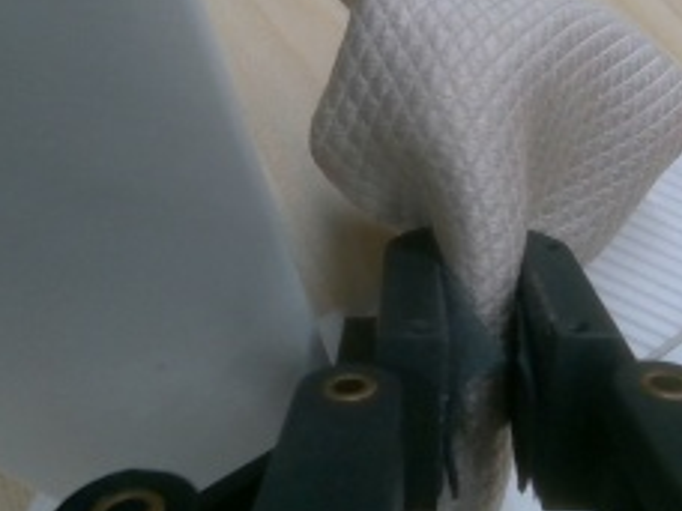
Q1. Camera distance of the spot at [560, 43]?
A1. 88 millimetres.

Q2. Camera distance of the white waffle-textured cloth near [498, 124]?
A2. 83 millimetres.

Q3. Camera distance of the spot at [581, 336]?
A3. 69 millimetres.

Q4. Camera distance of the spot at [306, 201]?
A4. 173 millimetres.

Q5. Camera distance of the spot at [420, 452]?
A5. 73 millimetres.

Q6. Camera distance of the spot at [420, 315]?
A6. 76 millimetres.

